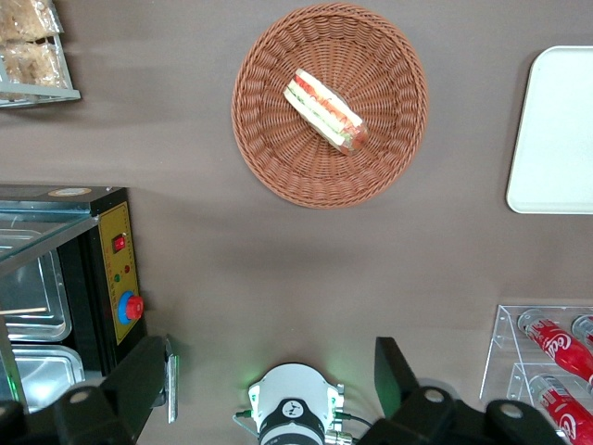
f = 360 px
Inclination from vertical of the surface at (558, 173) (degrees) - 89 deg
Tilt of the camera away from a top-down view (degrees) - 17 deg
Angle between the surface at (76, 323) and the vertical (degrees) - 80 deg
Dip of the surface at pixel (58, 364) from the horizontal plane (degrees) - 2 deg
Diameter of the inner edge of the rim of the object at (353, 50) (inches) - 11 in
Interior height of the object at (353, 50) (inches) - 2 in
